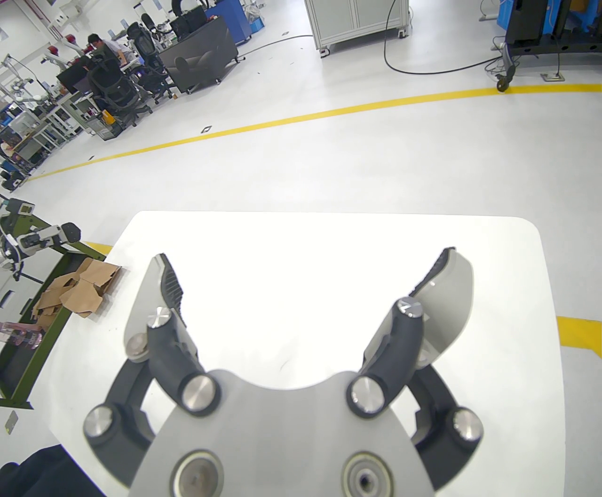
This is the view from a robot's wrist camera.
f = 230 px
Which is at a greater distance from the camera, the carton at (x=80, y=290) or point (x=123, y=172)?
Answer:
Point (x=123, y=172) is farther.
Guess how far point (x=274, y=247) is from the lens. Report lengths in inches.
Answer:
Its depth is about 18.7 inches.
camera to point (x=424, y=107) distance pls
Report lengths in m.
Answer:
Close to 1.453 meters.
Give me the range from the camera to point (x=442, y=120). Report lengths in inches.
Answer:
Looks like 52.2 inches.
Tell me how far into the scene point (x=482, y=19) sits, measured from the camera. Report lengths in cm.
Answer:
Close to 189.8 centimeters.
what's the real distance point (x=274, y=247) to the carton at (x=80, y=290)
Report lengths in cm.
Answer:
Estimated: 54.4 centimeters.
